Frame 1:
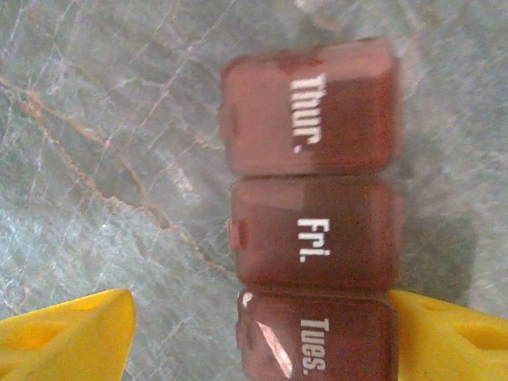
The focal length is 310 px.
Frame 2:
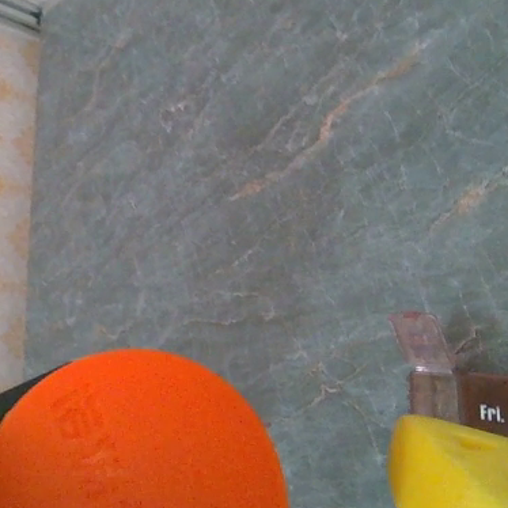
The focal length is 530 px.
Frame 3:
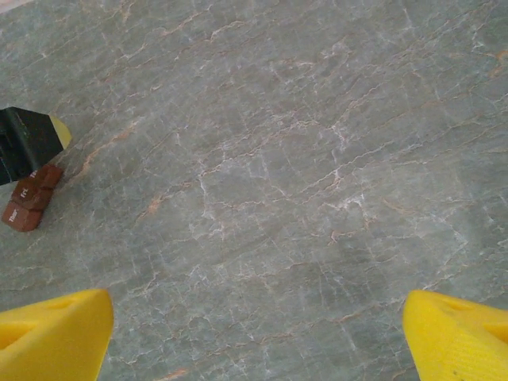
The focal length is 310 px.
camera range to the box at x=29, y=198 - 364 mm.
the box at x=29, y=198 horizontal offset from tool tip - Left by 271 mm.
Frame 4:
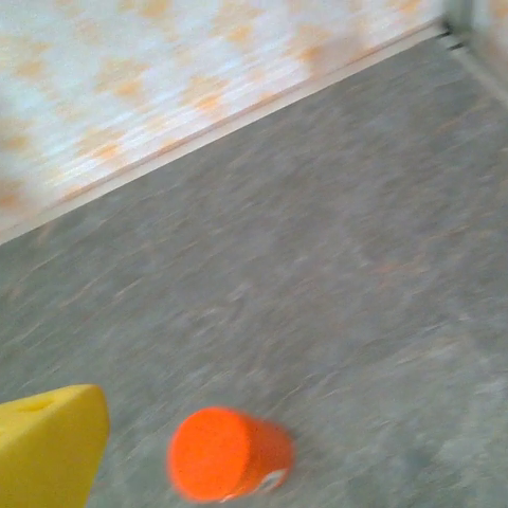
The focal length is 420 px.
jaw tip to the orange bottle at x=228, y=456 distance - 177 mm.
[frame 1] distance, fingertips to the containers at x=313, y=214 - 39 mm.
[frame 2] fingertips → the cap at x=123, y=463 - 13 mm.
